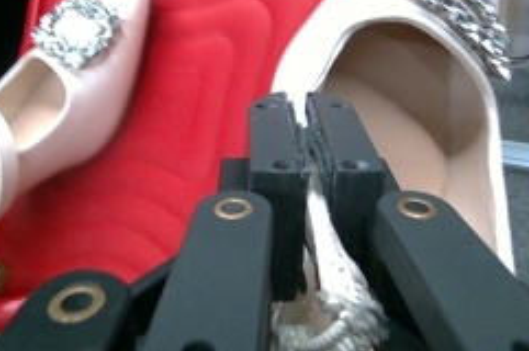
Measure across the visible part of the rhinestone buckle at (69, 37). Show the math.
True size ≈ 3.9 cm
Edge pixels: (50, 56), (102, 5)
Size in the image = √((102 - 50)² + (56 - 5)²) = 73 px
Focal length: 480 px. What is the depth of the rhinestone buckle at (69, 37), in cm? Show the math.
Depth = focal length × true size / size in the image = 480 × 3.9 / 73 = 25.6 cm
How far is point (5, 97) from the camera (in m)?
0.29
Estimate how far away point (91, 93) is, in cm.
25.5
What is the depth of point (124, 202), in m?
0.27
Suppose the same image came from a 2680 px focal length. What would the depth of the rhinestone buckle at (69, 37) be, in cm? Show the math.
Depth = focal length × true size / size in the image = 2680 × 3.9 / 73 = 143.2 cm
